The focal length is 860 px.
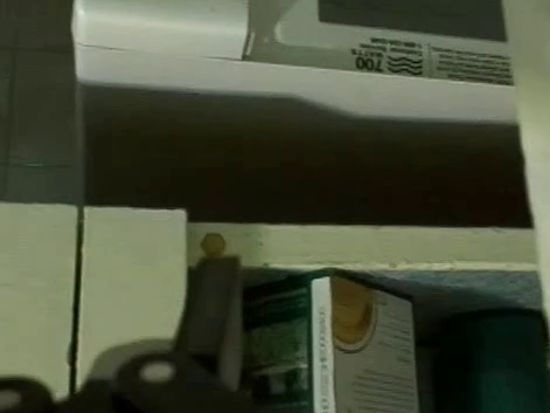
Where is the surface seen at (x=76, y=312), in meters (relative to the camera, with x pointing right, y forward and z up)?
(-0.085, 0.373, -0.046)

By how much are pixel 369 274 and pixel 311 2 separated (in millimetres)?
144

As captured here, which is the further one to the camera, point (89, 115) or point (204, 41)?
point (89, 115)

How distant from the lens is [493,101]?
46.3 centimetres

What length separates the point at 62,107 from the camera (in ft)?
2.433

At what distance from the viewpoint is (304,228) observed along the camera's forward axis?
418 mm

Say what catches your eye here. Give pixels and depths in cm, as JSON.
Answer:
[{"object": "green canister", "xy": [498, 396], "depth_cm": 51.7}, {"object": "box", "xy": [368, 371], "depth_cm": 41.7}]

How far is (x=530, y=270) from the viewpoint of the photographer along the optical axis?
0.430 metres

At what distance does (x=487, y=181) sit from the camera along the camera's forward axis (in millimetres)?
562

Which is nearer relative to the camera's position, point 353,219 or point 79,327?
point 79,327

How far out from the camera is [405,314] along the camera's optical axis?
1.502ft

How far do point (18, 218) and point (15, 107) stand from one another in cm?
38.2

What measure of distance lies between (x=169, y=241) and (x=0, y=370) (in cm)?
8.8

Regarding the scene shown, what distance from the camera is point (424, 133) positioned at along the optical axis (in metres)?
0.497

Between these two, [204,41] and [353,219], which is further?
[353,219]

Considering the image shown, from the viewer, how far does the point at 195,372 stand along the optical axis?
0.384ft

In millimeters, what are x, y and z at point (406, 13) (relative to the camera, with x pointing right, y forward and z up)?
(101, 651, 148)

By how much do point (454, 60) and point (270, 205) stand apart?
0.616 ft
